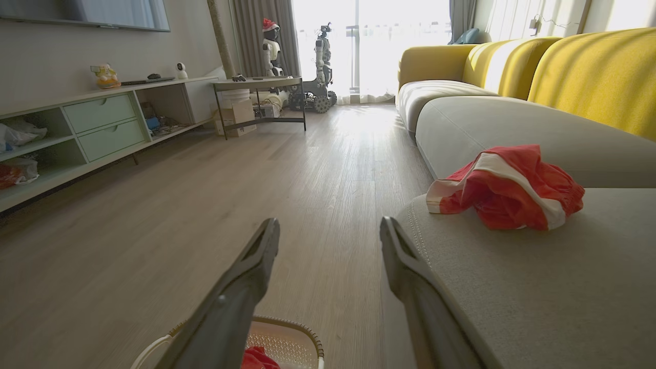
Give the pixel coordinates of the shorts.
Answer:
(505,186)

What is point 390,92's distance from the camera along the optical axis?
3.859 metres

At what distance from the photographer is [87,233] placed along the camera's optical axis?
3.512 feet

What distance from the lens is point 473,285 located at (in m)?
0.284

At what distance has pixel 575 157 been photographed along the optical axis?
585mm

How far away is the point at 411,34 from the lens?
3534mm

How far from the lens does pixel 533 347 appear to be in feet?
0.703

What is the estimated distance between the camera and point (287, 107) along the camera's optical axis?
12.231 ft

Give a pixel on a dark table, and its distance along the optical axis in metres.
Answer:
[256, 84], 2.120 metres

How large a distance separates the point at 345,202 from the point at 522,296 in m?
0.916

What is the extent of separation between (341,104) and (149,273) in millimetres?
3511

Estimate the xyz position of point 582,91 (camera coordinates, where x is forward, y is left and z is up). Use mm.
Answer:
(1044, -1083, 400)

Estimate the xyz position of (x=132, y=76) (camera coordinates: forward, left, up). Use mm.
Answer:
(2012, 1562, 879)

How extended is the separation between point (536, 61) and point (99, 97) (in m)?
2.497

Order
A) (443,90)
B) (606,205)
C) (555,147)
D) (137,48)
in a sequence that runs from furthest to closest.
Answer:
1. (137,48)
2. (443,90)
3. (555,147)
4. (606,205)

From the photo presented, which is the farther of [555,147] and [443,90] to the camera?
[443,90]

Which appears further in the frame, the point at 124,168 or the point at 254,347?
the point at 124,168

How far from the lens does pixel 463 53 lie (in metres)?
2.498

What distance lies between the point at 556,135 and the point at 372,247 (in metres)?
0.627
